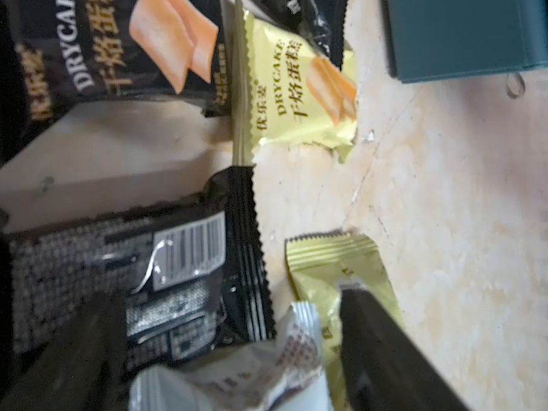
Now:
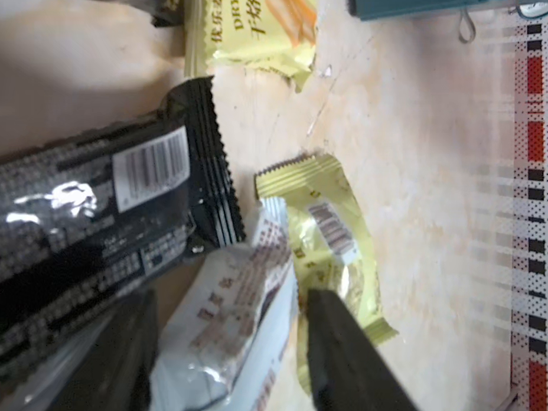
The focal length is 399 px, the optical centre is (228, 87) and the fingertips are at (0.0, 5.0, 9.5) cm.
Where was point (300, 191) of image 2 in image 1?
[331, 266]
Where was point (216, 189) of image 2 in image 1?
[249, 279]
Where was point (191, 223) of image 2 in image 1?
[221, 311]
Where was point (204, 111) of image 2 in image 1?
[244, 198]
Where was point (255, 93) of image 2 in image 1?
[299, 166]
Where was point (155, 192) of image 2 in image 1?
[190, 275]
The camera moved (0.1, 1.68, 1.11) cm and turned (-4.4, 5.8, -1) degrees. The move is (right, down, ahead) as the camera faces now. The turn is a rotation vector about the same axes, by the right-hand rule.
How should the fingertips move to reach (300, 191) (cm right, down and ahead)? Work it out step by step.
Match in image 1: (331, 266)
Lens distortion: small, but non-square pixels can throw off triangulation
Depth by eye ≈ 17.1 cm
Right of the camera ≈ 3.1 cm
Down from the camera ≈ 4.2 cm
Offset = (right, down, depth) − fingertips = (3.1, 4.2, 17.1) − (0.0, 5.0, 9.5) = (3.1, -0.8, 7.6) cm
Between the fingers? no
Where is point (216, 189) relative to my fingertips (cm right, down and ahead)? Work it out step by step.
Match in image 1: (249, 279)
Lens distortion: small, but non-square pixels can throw off triangulation
Depth by eye ≈ 12.7 cm
Right of the camera = (x − centre x) × depth ÷ focal length = (216 − 228) × 12.7 ÷ 399 = -0.4 cm
Down from the camera = (y − centre y) × depth ÷ focal length = (189 − 87) × 12.7 ÷ 399 = 3.2 cm
Offset = (right, down, depth) − fingertips = (-0.4, 3.2, 12.7) − (0.0, 5.0, 9.5) = (-0.4, -1.8, 3.2) cm
Between the fingers? no
